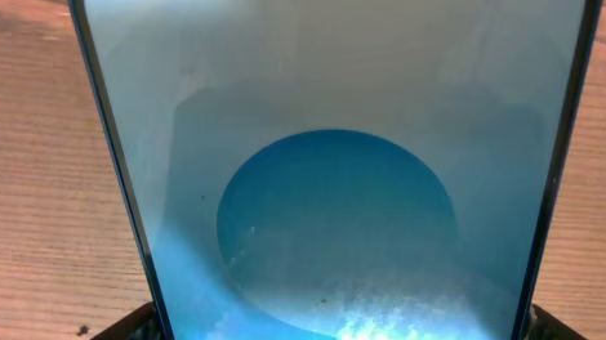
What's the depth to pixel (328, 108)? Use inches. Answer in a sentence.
Seen from the camera, pixel (328, 108) lies at a depth of 2.6 in.
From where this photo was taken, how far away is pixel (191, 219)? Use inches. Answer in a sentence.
The range from the camera to pixel (191, 219) is 3.0 in.
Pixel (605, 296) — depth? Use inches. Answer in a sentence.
Judging by eye, pixel (605, 296) is 8.4 in from the camera.
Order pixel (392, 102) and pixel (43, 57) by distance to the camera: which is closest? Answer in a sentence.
Looking at pixel (392, 102) and pixel (43, 57), what sits nearer the lens is pixel (392, 102).
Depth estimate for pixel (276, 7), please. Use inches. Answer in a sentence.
Judging by eye, pixel (276, 7) is 2.4 in from the camera.
